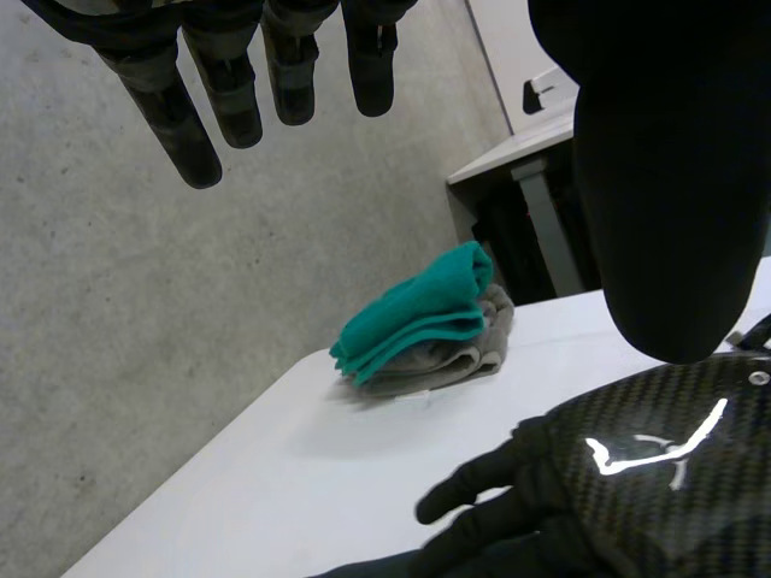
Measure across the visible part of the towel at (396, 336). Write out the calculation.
Actual span: about 23.4 cm
Endpoints: (343, 372), (491, 273)
Span in the image = sqrt((491 - 343)^2 + (372 - 273)^2) = 178 px
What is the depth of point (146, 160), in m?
0.754
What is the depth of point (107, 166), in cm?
69.8
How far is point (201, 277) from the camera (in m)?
0.793
